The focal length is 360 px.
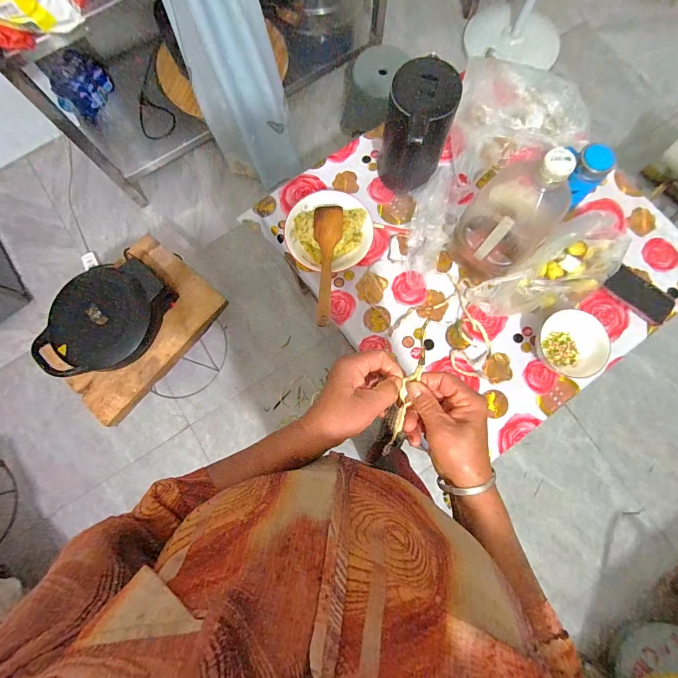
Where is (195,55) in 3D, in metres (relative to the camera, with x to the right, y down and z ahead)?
(-0.406, -0.800, 1.004)

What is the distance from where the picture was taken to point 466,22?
5.359ft

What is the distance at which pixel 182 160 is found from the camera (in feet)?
4.770

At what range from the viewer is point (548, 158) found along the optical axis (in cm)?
54.2

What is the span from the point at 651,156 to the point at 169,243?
1.937 metres

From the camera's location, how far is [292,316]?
4.398 ft

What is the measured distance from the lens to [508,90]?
876 millimetres

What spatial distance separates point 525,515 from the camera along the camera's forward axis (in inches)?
45.74

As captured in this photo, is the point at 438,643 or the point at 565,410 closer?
the point at 438,643

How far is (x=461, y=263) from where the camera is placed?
0.822 m

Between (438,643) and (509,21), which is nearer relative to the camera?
(438,643)

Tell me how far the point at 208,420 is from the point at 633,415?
1.487 meters

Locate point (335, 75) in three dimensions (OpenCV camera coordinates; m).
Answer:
(-0.013, -1.131, 1.528)

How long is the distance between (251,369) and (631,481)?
4.414ft

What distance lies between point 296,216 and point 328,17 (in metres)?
0.958

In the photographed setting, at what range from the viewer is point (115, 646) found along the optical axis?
0.182 m

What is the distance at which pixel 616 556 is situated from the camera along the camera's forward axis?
1.122 m

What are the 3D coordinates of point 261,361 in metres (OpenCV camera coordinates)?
(-0.286, 0.085, 1.318)

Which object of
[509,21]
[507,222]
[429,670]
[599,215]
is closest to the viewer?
[429,670]

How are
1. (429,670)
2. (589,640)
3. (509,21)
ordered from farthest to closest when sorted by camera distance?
1. (509,21)
2. (589,640)
3. (429,670)

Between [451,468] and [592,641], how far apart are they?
1.264m

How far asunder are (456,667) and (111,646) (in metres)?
0.190
